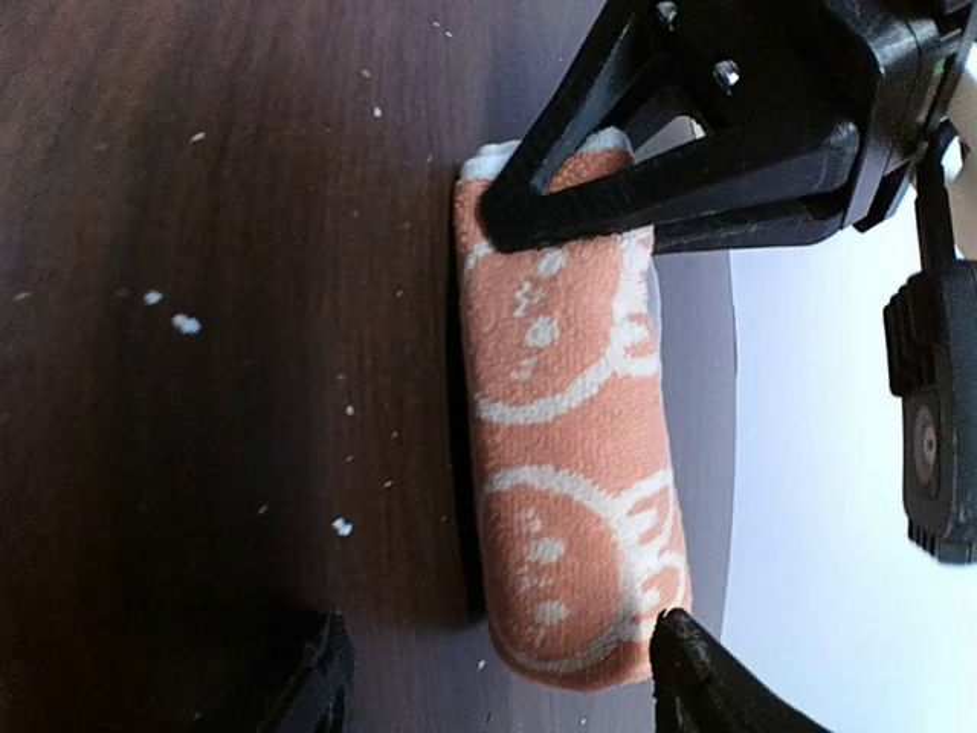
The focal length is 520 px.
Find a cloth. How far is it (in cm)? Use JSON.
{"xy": [582, 538], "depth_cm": 10.1}
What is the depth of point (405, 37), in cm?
11.4
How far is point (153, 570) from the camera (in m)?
0.06
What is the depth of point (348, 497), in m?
0.10
